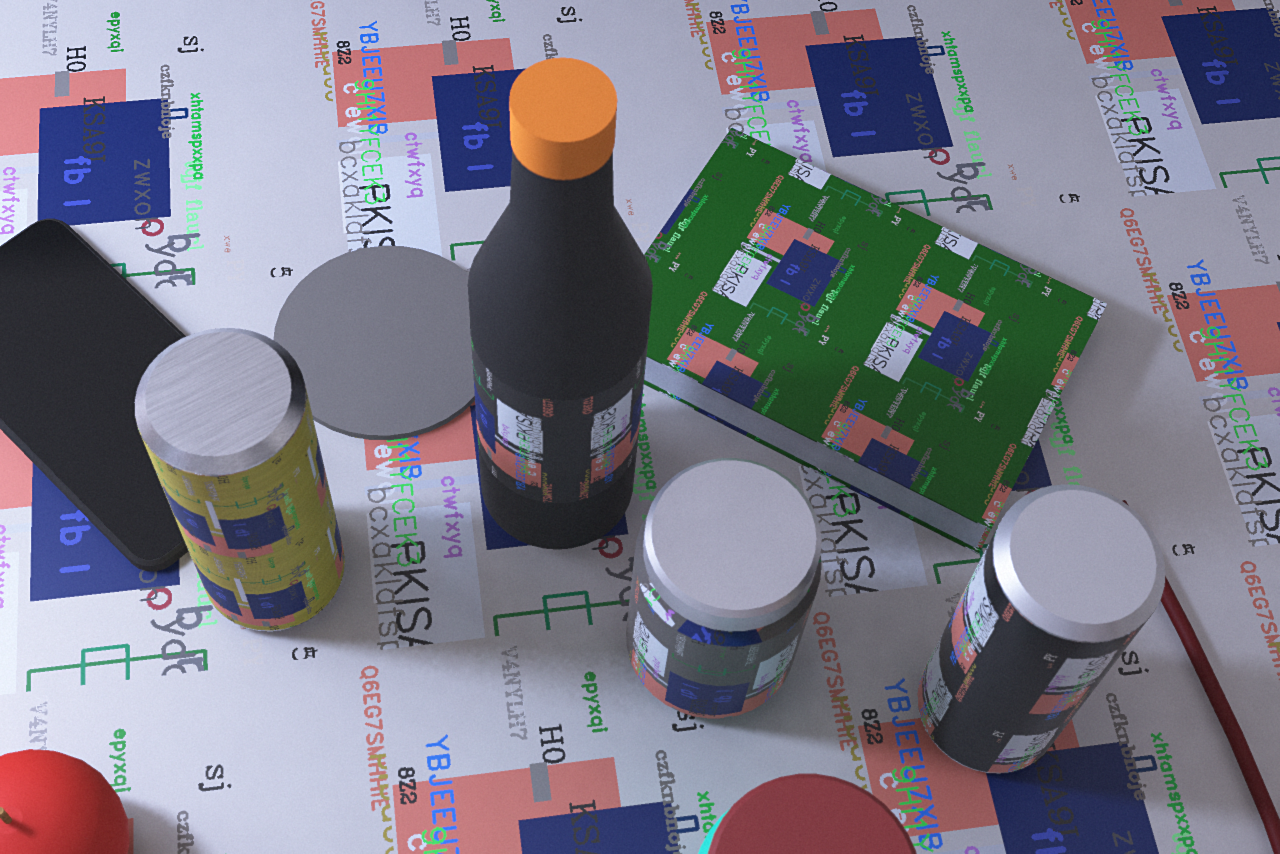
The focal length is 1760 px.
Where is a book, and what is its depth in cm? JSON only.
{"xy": [859, 336], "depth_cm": 70.4}
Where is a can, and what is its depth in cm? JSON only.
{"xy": [1039, 626], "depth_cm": 53.0}
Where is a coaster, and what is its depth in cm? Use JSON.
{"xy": [382, 341], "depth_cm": 71.4}
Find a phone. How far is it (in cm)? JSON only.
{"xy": [84, 385], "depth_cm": 69.3}
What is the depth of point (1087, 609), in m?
0.529
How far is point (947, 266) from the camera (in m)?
0.723
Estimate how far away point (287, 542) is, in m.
0.596
